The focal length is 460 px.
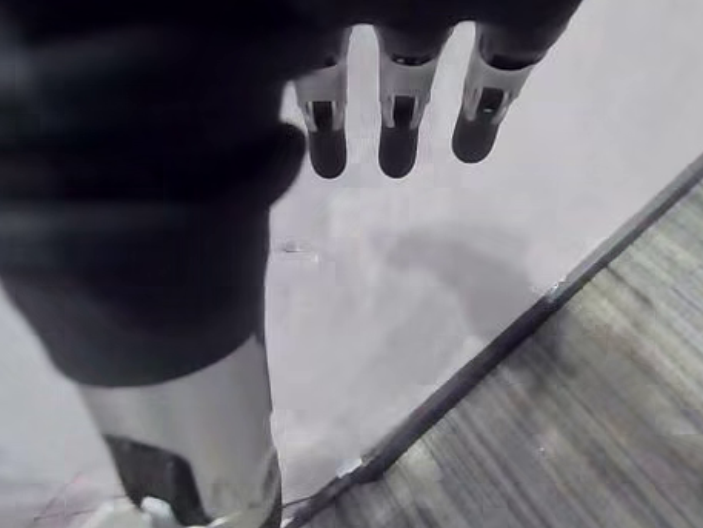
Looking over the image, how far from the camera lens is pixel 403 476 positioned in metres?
0.638

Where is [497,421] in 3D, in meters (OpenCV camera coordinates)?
(0.189, 0.204, 0.597)

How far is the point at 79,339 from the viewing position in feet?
0.171

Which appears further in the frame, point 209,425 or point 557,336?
point 557,336

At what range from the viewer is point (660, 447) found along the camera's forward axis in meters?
0.504

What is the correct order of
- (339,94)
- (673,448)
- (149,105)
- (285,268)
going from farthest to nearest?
(673,448) > (285,268) > (339,94) > (149,105)

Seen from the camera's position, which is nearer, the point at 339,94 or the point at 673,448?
the point at 339,94

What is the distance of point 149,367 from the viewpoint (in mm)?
54

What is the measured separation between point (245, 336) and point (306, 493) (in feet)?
1.848

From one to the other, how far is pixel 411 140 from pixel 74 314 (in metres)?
0.130

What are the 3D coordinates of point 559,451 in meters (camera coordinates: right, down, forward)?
(0.249, 0.225, 0.551)

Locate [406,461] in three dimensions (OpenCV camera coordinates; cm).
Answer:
(7.7, 27.6, 64.1)

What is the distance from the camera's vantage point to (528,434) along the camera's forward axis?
0.573m

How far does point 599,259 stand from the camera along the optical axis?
53.0 centimetres

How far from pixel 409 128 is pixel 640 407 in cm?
52.6

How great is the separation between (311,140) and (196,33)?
0.095 m

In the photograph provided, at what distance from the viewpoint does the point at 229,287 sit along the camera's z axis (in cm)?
5.6

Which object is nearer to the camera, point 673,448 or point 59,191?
point 59,191

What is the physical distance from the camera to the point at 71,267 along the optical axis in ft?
0.154

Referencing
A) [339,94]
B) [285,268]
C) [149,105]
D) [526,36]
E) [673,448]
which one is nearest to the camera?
[149,105]

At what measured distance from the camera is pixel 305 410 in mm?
360

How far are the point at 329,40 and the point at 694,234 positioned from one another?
64.6cm

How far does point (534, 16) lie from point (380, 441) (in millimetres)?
545
